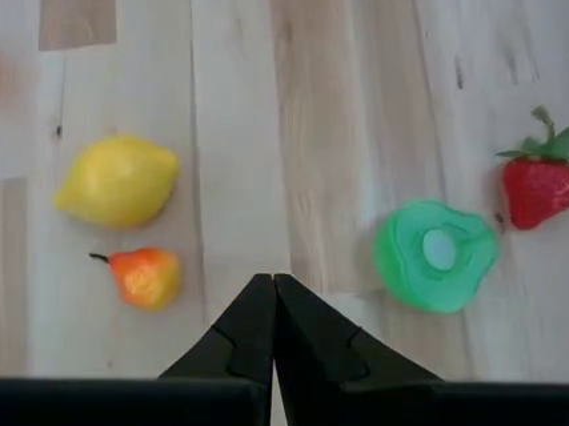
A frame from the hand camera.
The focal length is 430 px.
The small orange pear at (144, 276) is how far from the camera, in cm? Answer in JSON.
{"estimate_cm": 18.6}
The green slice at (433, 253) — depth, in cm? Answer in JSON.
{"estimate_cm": 19.5}
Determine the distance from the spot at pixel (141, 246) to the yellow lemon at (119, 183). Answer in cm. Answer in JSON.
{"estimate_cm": 4.2}
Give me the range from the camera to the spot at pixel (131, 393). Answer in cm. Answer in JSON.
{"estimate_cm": 3.3}
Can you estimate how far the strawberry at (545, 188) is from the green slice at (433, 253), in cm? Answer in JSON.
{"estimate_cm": 5.5}
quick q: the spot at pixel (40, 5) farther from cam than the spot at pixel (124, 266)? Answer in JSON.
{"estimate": true}
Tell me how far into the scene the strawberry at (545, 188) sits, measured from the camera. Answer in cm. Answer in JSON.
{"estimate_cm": 19.9}
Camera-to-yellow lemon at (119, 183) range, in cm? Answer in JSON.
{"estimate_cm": 18.6}
